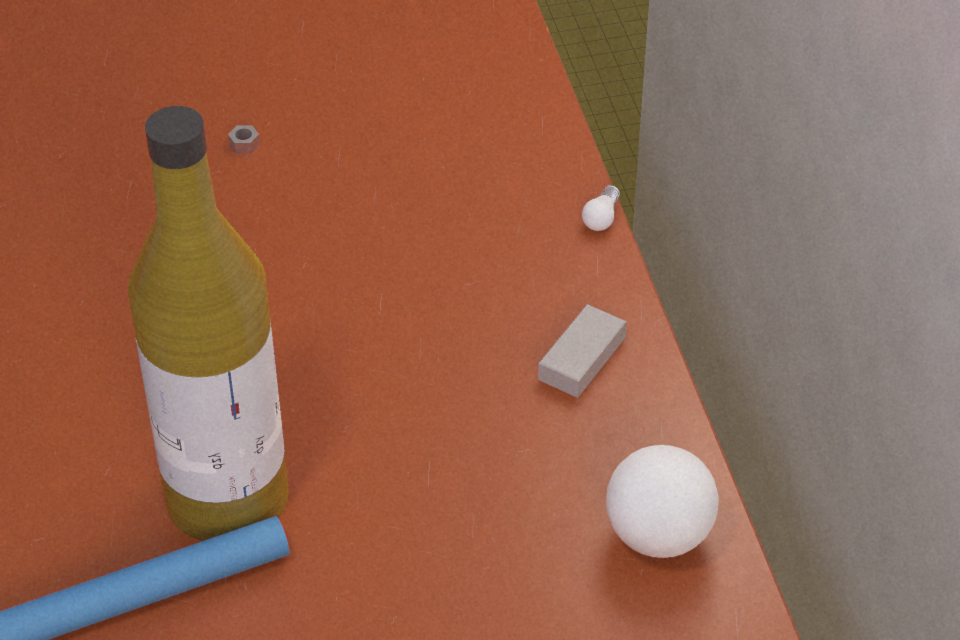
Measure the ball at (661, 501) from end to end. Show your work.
True span ~ 6.5 cm
Edges: (657, 556), (666, 445)
Span in the image = sqrt((666 - 657)**2 + (556 - 445)**2) = 111 px
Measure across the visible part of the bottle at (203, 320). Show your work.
True span ~ 7.4 cm
Edges: (135, 332), (268, 309)
Span in the image = sqrt((268 - 135)**2 + (332 - 309)**2) = 135 px
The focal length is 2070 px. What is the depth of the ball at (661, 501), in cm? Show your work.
Depth = focal length * true span / span in the image = 2070 * 6.5 / 111 = 121.2 cm
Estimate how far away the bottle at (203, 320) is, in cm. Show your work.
Depth = focal length * true span / span in the image = 2070 * 7.4 / 135 = 113.5 cm
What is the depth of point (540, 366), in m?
1.33
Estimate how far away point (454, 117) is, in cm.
152.2
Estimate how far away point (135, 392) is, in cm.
133.7
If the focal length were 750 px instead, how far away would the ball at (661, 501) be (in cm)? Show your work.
Depth = focal length * true span / span in the image = 750 * 6.5 / 111 = 43.9 cm
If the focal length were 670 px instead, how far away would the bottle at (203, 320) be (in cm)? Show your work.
Depth = focal length * true span / span in the image = 670 * 7.4 / 135 = 36.7 cm
